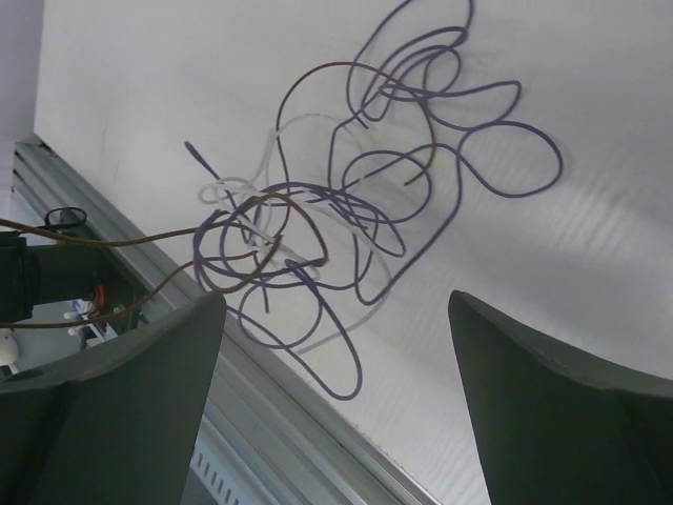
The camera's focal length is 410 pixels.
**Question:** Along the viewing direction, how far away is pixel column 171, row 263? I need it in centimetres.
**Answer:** 38.2 centimetres

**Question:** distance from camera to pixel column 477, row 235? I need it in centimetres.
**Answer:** 20.9 centimetres

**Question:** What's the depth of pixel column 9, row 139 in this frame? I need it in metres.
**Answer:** 0.604 metres

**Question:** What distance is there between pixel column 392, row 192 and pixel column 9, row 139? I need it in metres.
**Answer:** 0.651 metres

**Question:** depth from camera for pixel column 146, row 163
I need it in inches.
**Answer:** 15.5 inches

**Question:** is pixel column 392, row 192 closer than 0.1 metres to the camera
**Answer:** no

